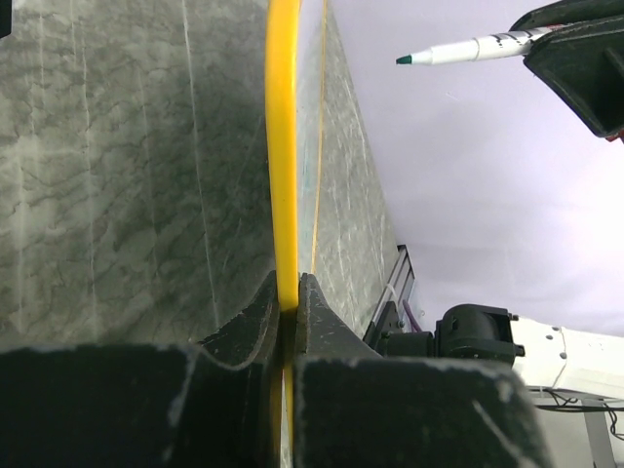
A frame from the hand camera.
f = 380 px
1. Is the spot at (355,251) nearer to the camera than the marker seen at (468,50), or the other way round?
The marker seen at (468,50) sits closer.
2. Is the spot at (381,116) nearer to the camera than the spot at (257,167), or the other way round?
The spot at (257,167) sits closer.
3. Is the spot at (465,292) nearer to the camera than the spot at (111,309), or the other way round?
The spot at (111,309) sits closer.
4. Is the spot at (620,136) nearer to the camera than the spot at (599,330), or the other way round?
The spot at (620,136) sits closer.
